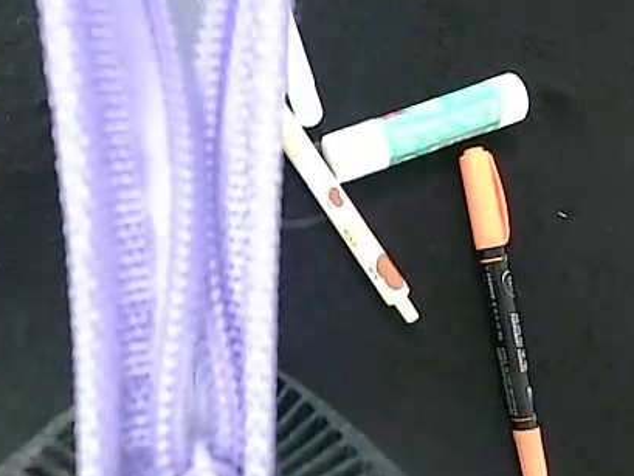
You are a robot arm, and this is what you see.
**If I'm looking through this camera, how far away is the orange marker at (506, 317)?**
0.29 m

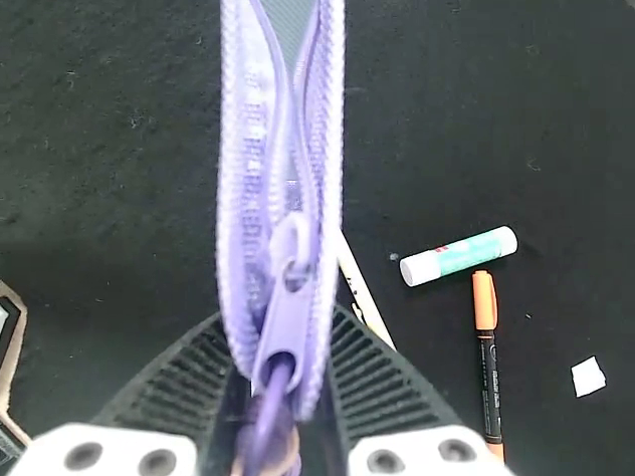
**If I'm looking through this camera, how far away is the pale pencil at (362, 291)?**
0.31 m

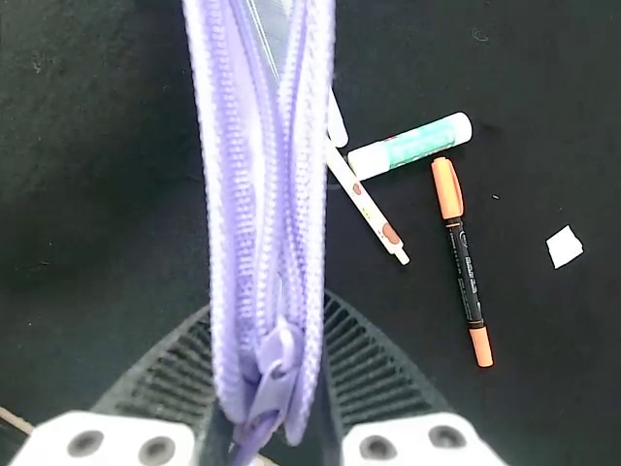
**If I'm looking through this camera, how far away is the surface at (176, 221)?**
0.27 m

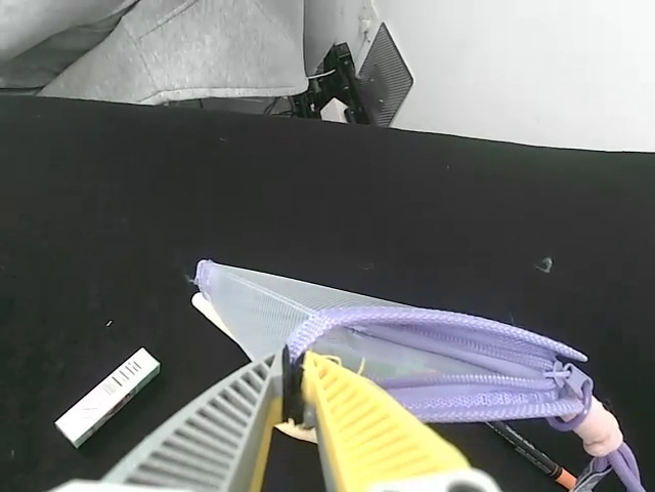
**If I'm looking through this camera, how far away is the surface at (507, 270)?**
0.43 m

